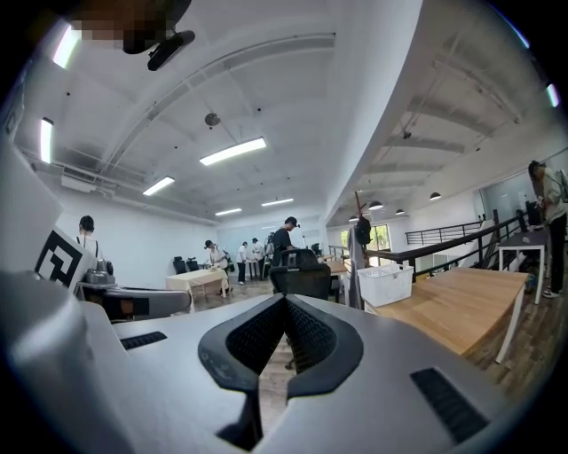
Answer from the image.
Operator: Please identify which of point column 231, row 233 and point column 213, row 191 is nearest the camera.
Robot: The closer one is point column 213, row 191.
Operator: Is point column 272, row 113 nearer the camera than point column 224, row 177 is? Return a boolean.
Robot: true
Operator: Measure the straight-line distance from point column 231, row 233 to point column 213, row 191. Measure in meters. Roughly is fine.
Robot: Straight line: 2.0 m.
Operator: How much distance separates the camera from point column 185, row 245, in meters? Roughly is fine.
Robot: 4.5 m.
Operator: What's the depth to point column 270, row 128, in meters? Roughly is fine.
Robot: The depth is 2.5 m.
